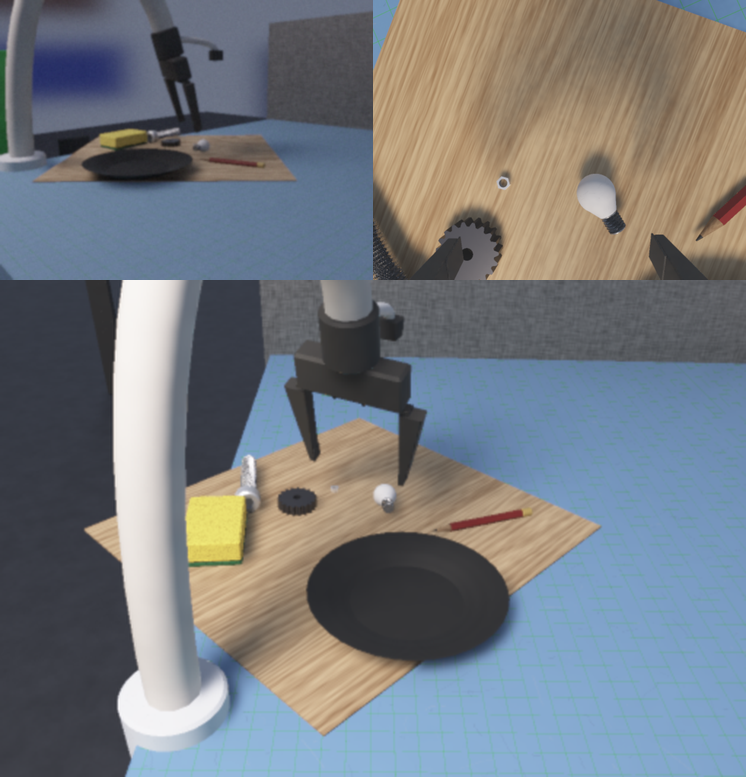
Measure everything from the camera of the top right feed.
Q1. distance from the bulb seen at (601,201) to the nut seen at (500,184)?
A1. Roughly 8.2cm

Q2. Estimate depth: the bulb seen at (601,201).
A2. Roughly 16.9cm

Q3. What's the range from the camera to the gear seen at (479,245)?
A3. Roughly 18.8cm

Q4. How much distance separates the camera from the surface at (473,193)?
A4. Roughly 20.2cm

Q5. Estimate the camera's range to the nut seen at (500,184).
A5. Roughly 19.8cm

